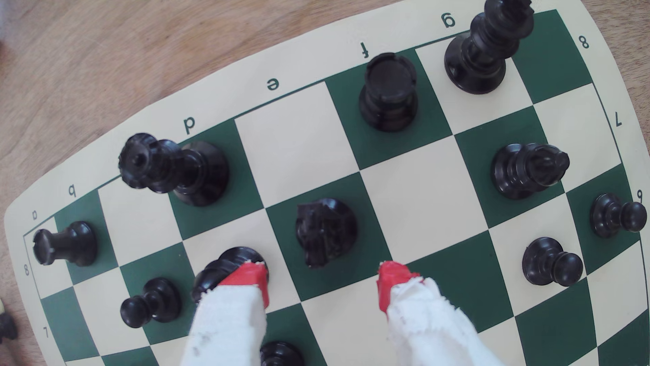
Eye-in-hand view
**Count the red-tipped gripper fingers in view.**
Two

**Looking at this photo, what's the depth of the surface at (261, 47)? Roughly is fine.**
16 cm

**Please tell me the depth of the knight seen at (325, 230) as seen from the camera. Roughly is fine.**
12 cm

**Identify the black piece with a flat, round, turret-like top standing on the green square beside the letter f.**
A black rook

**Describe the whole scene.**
A green and cream chessboard mat lies on a wooden surface with black chess pieces standing on it. The board has letters and numbers printed along its border. Two white gripper fingers with red tips reach in from the bottom of the view.

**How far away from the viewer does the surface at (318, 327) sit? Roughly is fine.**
15 cm

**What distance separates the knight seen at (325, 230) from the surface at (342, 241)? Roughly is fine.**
2 cm

